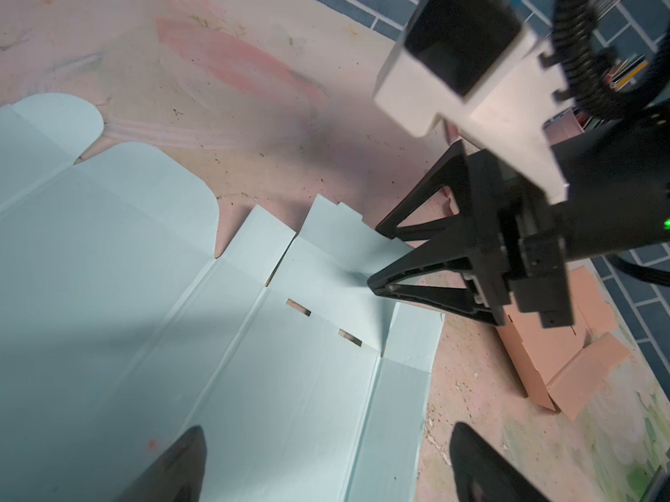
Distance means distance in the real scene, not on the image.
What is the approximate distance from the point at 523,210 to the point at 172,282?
200 mm

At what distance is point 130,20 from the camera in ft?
0.850

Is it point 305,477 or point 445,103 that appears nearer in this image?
point 445,103

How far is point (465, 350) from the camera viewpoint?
287 mm

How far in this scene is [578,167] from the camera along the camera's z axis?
13.3 cm

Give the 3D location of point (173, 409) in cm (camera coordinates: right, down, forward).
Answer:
(-9.1, 8.3, 14.9)

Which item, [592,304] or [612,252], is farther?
[592,304]

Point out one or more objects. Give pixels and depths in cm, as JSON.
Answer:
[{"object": "paper box", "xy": [109, 304], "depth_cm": 15.7}]

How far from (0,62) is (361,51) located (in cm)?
41.2

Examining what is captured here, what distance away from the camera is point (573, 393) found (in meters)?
0.343

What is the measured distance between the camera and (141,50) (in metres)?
0.251

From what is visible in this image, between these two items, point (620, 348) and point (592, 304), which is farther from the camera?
point (592, 304)

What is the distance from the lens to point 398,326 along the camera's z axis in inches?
8.42

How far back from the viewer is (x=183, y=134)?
0.234m

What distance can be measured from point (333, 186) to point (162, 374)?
21.2cm

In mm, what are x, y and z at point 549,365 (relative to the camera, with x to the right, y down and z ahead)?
(268, 135, 352)

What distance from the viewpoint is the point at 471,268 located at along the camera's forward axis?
5.65 inches

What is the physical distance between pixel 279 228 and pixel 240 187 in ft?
0.181
